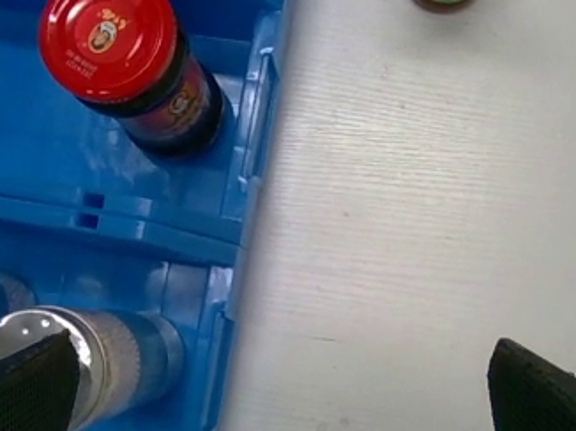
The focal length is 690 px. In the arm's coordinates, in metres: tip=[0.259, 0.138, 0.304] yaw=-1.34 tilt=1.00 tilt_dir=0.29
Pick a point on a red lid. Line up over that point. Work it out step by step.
Red lid: pixel (106, 34)
Going straight down, the gripper lands at: (343, 352)
Offset right in the picture ≈ -0.105 m
Offset up in the picture ≈ 0.148 m
Picture right, in the arm's axes = (cos(yaw), sin(yaw)) = (cos(-1.34), sin(-1.34)) = (0.229, -0.973)
Picture up, in the arm's axes = (-sin(yaw), cos(yaw)) = (0.973, 0.229)
Move = offset right × picture right + offset up × picture up = -0.105 × (0.229, -0.973) + 0.148 × (0.973, 0.229) = (0.120, 0.136) m
Target = tip + move = (0.259, 0.138) + (0.120, 0.136) = (0.379, 0.274) m
Distance to move = √(0.120² + 0.136²) = 0.181 m
Already lined up (within 0.02 m)? 0.181 ≥ 0.02, so no
